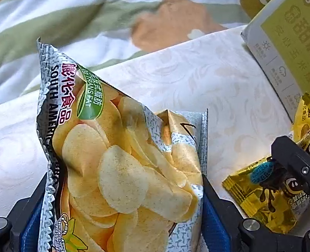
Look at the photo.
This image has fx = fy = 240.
please estimate depth for pixel (129, 109)
Answer in a sentence.
Answer: From the viewpoint of this photo, pixel (129, 109) is 9.0 cm away.
Of the two, pixel (164, 46) and pixel (293, 25), which is closest to the camera? Answer in a sentence.
Answer: Between pixel (164, 46) and pixel (293, 25), the one that comes first in depth is pixel (293, 25).
Depth of the cream patterned sheet at pixel (204, 81) from the viewer? Answer in a sentence.
Answer: The distance from the camera to the cream patterned sheet at pixel (204, 81) comes out to 21.8 cm.
For this image, is pixel (69, 151) less than 4 cm away from the camera? Write 1 for yes and 0 for no.
Answer: 0
Which is nearer in depth, pixel (89, 49) or pixel (99, 89)? Answer in a sentence.
Answer: Between pixel (89, 49) and pixel (99, 89), the one closer to the camera is pixel (99, 89).
distance from camera to pixel (130, 68)? Answer in a sentence.
Answer: The distance from the camera to pixel (130, 68) is 20.0 cm.
What is the Euclidean distance between pixel (130, 68) and the cream patterned sheet at pixel (204, 81)? Answer in a sentence.
Answer: The cream patterned sheet at pixel (204, 81) lies at a distance from pixel (130, 68) of about 7.0 cm.
